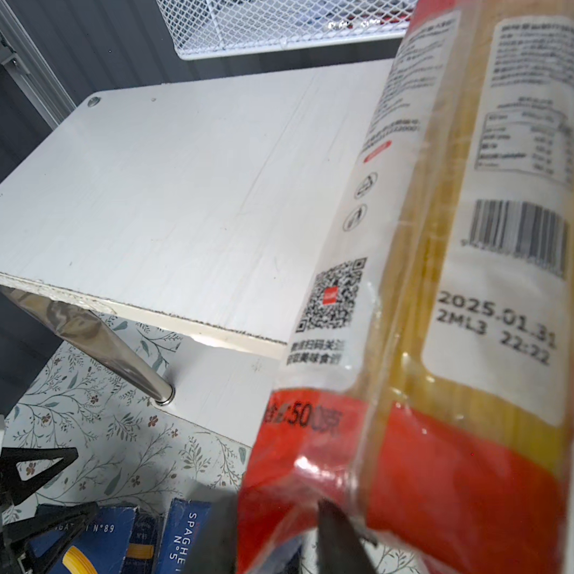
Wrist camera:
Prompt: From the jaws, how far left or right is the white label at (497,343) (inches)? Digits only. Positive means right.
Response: +2.1

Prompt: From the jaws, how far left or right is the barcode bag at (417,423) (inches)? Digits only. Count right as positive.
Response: +1.2

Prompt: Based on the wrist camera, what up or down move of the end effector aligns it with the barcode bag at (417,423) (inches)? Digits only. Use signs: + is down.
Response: -1.2

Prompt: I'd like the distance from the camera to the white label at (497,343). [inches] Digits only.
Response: 3.4

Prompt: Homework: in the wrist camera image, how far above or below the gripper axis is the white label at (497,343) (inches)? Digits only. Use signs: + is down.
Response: -1.7

